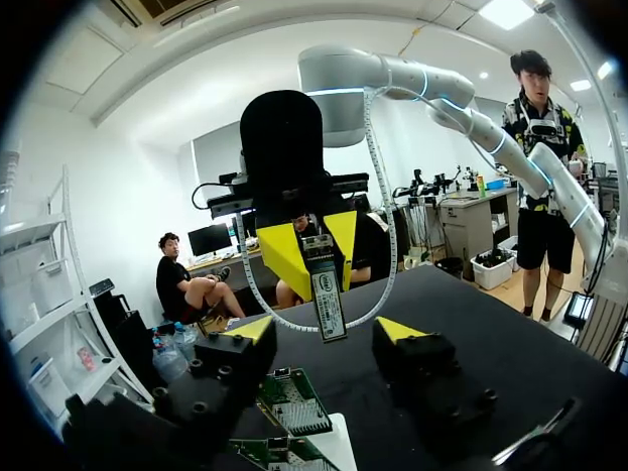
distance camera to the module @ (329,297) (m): 0.10
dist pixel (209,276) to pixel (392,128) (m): 2.99
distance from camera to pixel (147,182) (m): 2.04
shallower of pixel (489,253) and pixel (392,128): pixel (489,253)
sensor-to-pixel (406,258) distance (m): 2.09
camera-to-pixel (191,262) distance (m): 2.64
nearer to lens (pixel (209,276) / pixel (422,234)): pixel (209,276)
